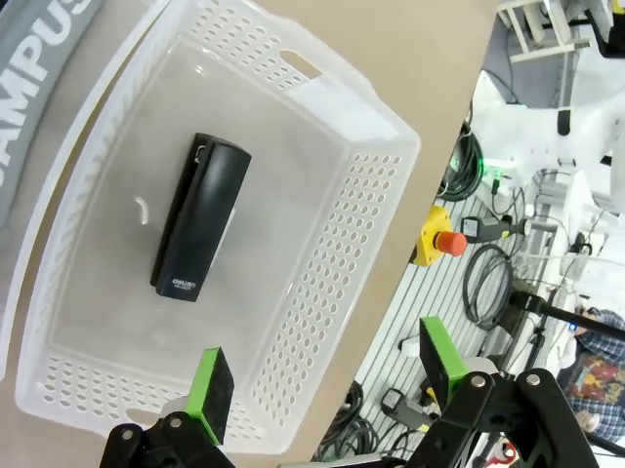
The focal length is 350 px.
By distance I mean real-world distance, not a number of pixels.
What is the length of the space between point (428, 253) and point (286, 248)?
312 millimetres

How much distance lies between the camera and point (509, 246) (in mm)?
815

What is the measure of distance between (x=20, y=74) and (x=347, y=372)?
0.439 metres

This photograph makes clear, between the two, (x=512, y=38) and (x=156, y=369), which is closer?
(x=156, y=369)

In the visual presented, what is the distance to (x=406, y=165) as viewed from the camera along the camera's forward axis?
0.942ft

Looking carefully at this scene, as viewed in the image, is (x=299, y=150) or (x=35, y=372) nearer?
(x=35, y=372)

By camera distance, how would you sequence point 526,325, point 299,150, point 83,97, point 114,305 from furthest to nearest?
point 526,325 > point 299,150 > point 114,305 > point 83,97

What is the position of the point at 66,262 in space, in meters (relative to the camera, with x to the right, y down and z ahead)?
(-0.169, 0.015, 0.211)

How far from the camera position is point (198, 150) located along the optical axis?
0.246 meters

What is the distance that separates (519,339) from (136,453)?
36.77 inches

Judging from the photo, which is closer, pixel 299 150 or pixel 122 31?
pixel 122 31

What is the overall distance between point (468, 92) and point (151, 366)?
499 mm

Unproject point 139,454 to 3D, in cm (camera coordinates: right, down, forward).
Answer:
(-4.8, 6.1, 8.1)

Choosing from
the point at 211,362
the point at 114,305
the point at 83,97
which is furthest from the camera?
the point at 114,305

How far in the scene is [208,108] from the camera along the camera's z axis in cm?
26.0

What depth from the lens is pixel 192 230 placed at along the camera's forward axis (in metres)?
0.231

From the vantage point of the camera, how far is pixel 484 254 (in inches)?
29.94

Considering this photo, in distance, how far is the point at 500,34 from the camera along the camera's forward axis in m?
1.759

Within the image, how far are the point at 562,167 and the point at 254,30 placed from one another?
57.4cm

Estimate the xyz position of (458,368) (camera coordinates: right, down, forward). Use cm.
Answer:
(5.0, 4.2, 10.5)

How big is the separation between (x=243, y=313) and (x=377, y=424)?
0.528 metres

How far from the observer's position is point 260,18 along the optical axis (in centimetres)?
20.2

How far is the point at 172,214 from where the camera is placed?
0.246 metres
